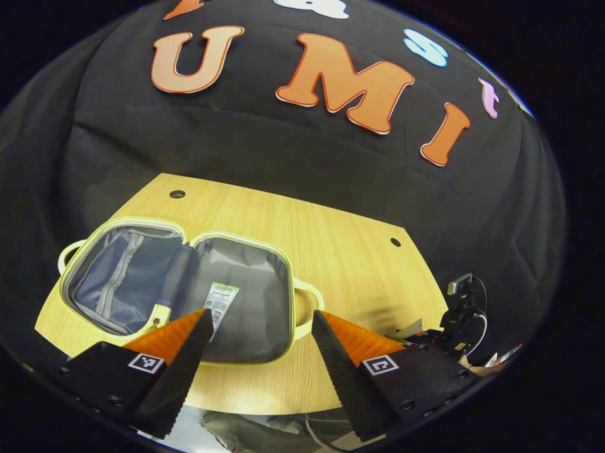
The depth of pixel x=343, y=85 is 43.9 centimetres.
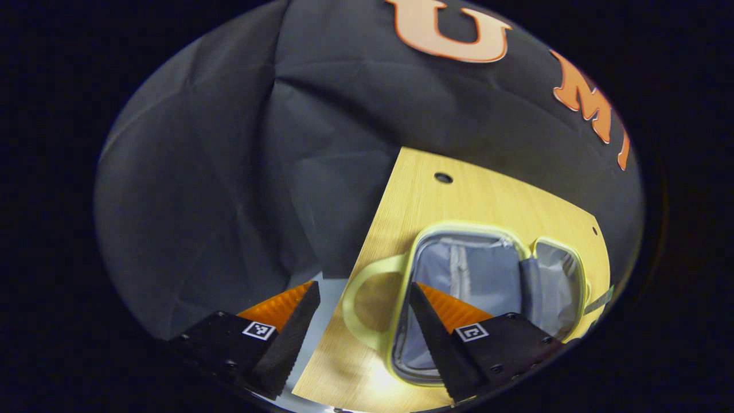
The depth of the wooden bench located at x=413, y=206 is 39.6 centimetres.
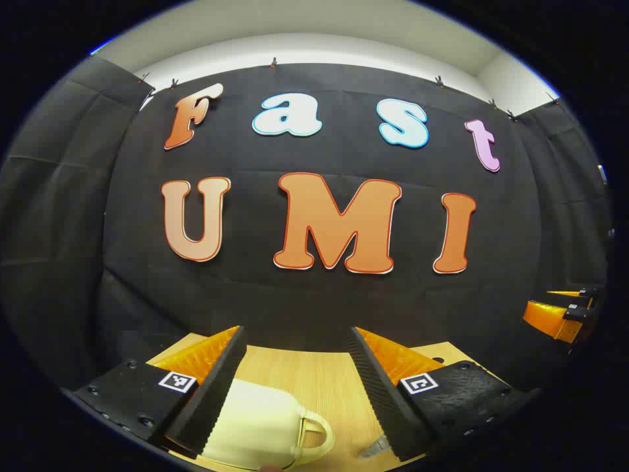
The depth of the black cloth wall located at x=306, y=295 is 67.8 centimetres.
